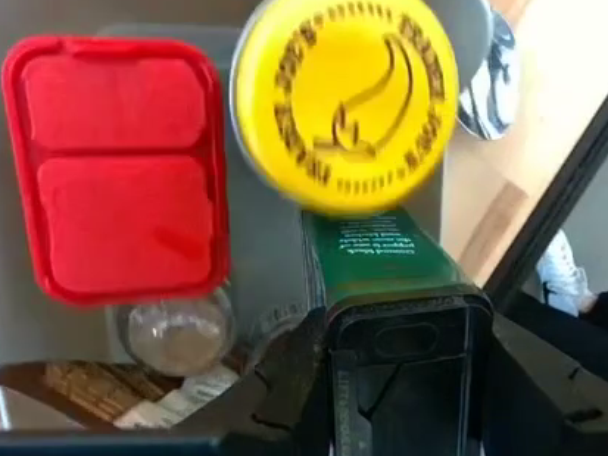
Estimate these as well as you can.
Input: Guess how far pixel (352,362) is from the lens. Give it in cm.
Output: 8.7 centimetres
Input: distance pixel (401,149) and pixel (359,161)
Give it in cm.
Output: 1.0 centimetres
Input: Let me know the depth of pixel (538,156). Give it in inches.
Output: 9.0 inches
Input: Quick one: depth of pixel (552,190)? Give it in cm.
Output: 23.5 centimetres
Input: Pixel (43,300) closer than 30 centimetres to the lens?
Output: Yes
